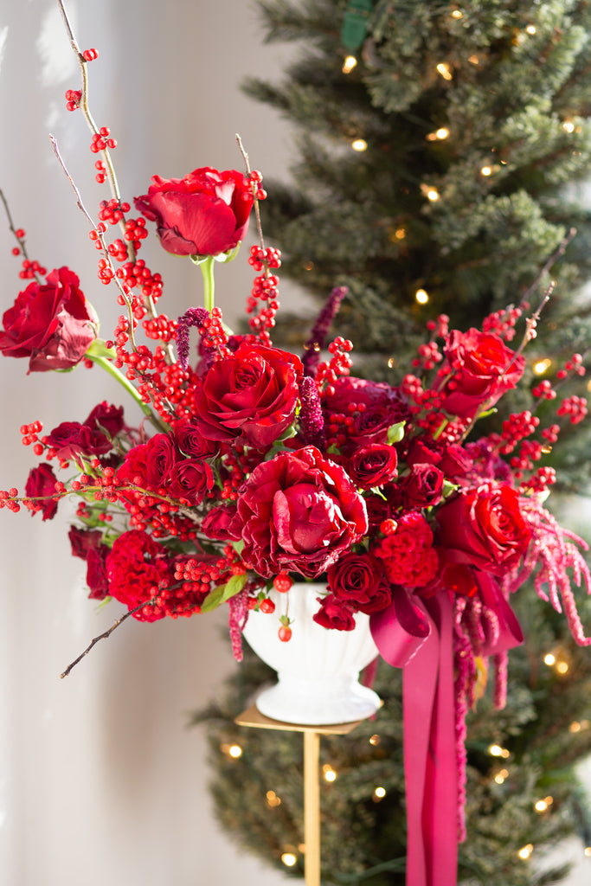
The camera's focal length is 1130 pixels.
width of the green stem near x=126, y=388:
0.007 m.
breadth of the white ceramic vase:
0.146 m.
larger camera distance the red rose near x=298, y=514 or the green stem near x=126, y=388:
The green stem.
